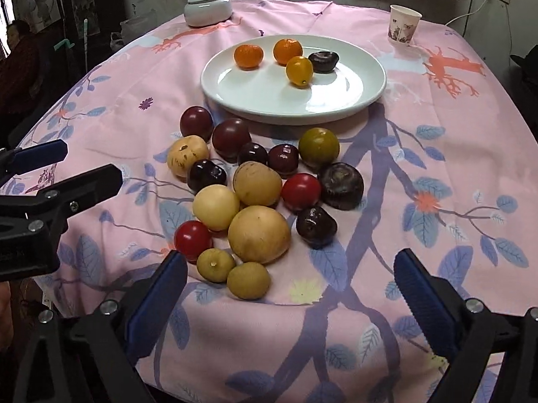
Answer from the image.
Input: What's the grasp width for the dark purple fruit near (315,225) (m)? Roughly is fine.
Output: About 0.03m
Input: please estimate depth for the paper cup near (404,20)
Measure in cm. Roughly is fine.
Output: About 43cm
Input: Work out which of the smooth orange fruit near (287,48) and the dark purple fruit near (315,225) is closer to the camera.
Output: The dark purple fruit
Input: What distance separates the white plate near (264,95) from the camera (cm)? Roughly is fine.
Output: About 33cm
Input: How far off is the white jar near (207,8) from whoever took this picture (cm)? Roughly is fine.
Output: About 55cm
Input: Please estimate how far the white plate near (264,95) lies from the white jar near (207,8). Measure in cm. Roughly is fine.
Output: About 44cm
